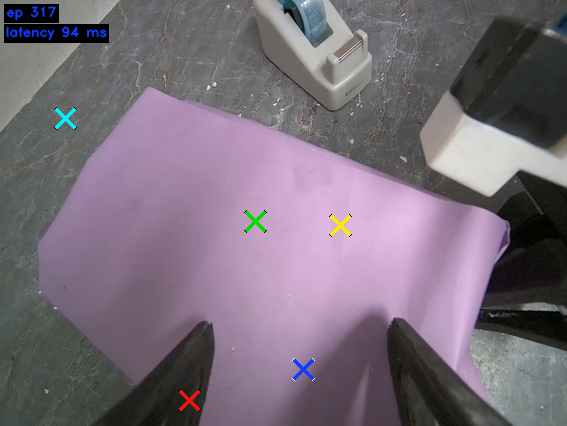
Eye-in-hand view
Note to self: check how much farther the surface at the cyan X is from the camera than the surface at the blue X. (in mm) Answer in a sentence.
The surface at the cyan X sits 190 millimeters further back.
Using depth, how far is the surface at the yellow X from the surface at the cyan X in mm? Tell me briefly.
approx 346 millimeters
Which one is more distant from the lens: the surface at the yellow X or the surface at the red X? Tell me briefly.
Looks like the surface at the yellow X.
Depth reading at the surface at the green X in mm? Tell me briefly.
Somewhere near 119 millimeters.
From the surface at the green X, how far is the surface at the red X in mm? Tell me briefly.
Approximately 67 millimeters.
